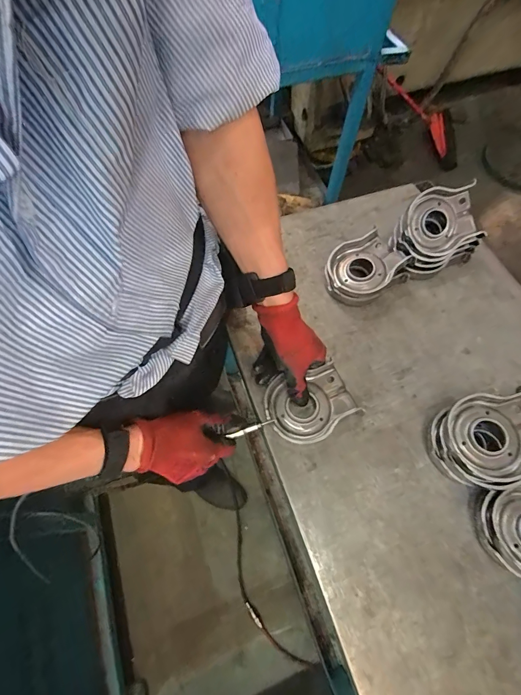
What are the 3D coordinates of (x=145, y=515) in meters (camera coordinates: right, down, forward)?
(-0.365, 0.534, 1.058)

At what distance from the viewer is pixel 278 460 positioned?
1.471ft

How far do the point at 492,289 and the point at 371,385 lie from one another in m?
0.299

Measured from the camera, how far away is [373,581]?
390mm

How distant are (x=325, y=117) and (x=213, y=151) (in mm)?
1752

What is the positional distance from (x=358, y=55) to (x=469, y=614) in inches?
48.01

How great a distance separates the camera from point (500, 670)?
0.361m

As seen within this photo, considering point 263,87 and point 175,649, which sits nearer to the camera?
point 263,87

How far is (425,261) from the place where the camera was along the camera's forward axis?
1.805ft

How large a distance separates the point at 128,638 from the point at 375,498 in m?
0.954

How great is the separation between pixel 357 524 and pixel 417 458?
0.400 ft

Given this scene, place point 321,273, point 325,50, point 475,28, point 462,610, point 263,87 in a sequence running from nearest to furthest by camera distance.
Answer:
point 263,87, point 462,610, point 321,273, point 325,50, point 475,28

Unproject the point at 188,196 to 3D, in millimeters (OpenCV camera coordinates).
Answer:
(-68, -142, 315)

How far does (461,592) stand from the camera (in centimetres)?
39.0

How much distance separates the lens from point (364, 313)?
21.69 inches

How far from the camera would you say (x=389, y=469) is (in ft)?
1.464

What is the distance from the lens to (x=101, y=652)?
806mm

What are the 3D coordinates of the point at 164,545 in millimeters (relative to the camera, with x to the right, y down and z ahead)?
(-298, 610, 1028)

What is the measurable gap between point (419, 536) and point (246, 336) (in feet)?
1.147

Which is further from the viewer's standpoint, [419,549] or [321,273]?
[321,273]

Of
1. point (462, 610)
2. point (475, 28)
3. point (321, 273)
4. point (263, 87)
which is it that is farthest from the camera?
point (475, 28)

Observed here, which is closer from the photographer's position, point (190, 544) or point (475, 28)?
point (190, 544)

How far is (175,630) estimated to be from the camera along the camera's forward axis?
93.0cm
